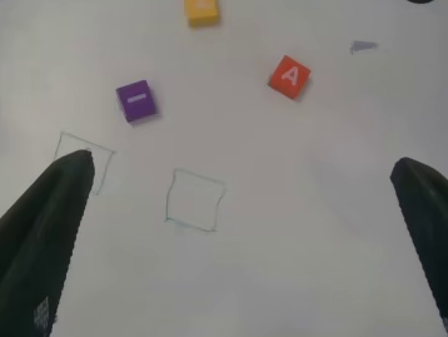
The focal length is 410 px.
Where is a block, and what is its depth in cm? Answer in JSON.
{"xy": [202, 6], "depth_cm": 39.0}
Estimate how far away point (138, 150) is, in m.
0.38
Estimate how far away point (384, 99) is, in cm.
40.9
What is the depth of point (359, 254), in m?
0.39
